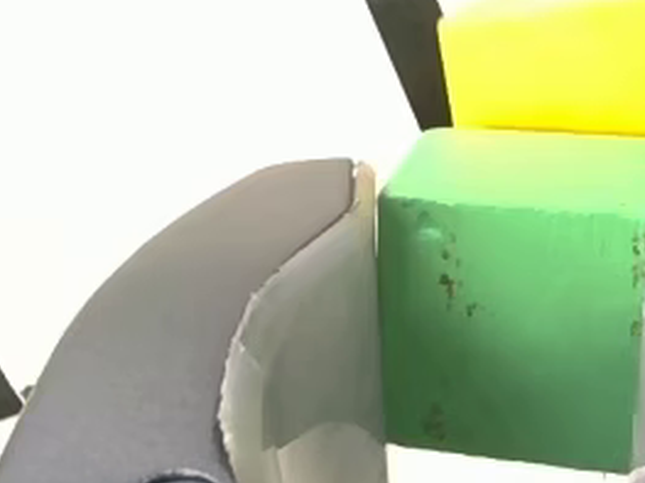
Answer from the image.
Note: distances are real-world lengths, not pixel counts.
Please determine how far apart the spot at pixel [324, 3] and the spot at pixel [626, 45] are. about 11.1 cm
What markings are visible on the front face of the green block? The front face of the green block bears small, dark brownish specks and smudges.
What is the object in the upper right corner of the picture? The object in the upper right corner is a yellow block.
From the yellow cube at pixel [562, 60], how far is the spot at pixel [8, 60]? about 18.4 cm
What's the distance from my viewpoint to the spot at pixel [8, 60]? about 29.2 cm
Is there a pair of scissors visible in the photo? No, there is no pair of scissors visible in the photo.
